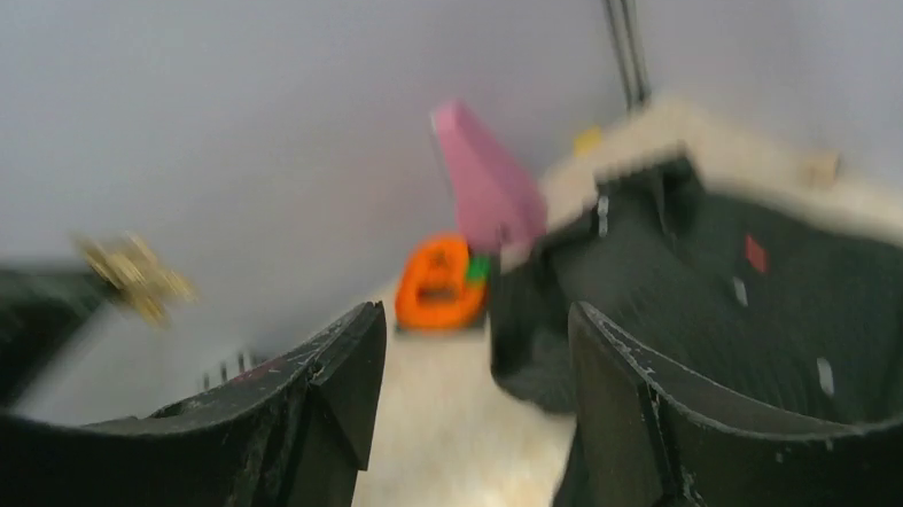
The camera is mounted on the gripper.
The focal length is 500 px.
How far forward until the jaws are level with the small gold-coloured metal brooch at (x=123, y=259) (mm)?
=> 37mm
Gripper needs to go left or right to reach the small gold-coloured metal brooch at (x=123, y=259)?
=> left
